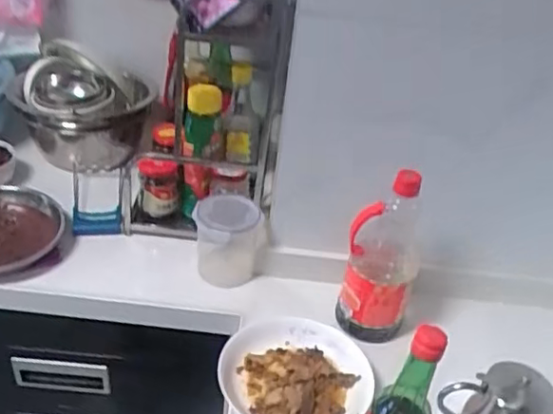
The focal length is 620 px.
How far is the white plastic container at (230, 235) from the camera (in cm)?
101.0
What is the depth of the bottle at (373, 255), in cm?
86.8
